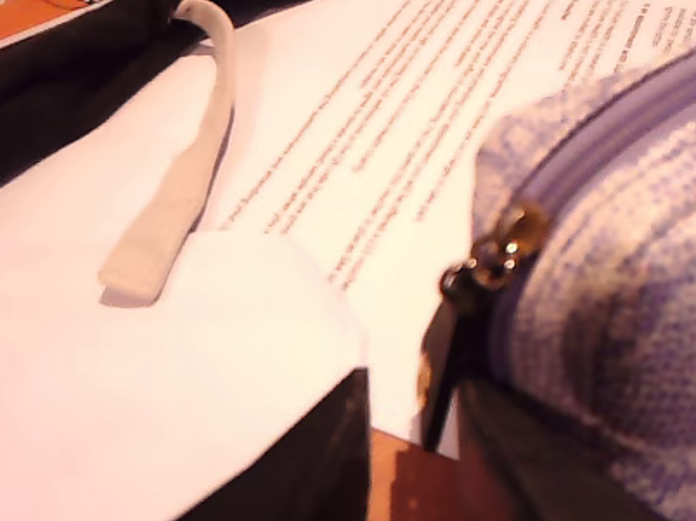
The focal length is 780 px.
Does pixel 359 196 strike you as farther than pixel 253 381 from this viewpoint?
Yes

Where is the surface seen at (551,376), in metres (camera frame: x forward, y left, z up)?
(0.120, -0.031, -0.018)

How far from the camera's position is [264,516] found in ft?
0.286

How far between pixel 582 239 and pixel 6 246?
0.172 meters

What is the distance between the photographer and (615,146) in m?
0.116

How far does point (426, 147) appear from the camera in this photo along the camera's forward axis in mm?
235

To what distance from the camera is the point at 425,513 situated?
160 mm

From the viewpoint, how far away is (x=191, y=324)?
0.652ft

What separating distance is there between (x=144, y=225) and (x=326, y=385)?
0.231 ft

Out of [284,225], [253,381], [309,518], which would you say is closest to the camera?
[309,518]

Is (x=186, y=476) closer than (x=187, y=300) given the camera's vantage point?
Yes

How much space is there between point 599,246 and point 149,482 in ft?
0.360

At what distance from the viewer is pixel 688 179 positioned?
0.367 ft

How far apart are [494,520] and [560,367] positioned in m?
0.027

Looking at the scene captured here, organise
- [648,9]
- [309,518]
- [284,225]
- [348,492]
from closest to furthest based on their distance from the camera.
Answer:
[309,518]
[348,492]
[284,225]
[648,9]

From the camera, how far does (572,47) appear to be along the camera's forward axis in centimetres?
26.1

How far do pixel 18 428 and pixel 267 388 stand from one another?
0.057 metres

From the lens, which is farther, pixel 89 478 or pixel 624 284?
pixel 89 478

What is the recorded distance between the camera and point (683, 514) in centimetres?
13.2

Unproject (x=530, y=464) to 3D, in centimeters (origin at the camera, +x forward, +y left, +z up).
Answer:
(9.6, -2.2, -2.5)

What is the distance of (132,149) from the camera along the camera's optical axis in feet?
0.820

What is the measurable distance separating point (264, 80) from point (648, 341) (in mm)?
185

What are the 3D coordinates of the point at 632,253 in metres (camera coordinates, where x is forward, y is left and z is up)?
(0.111, -0.041, 0.001)
